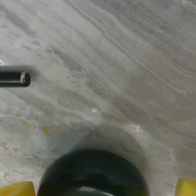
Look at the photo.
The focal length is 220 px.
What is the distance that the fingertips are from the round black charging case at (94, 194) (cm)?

about 1.4 cm

